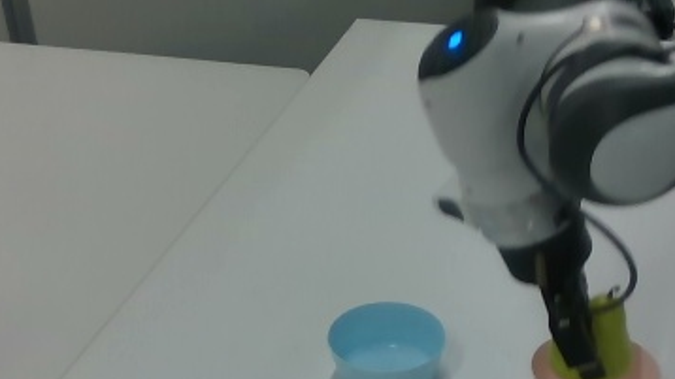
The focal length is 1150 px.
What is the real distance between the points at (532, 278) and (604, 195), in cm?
17.2
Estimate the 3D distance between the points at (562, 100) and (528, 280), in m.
0.201
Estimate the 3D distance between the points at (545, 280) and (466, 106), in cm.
18.5
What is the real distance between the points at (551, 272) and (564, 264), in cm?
1.2
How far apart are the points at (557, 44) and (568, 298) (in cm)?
22.4
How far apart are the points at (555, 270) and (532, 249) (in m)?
0.028
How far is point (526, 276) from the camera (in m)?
0.955
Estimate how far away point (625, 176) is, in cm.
77.1
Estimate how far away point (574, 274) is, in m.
0.950
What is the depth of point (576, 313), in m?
0.981
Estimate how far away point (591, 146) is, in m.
0.767
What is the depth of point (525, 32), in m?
0.829
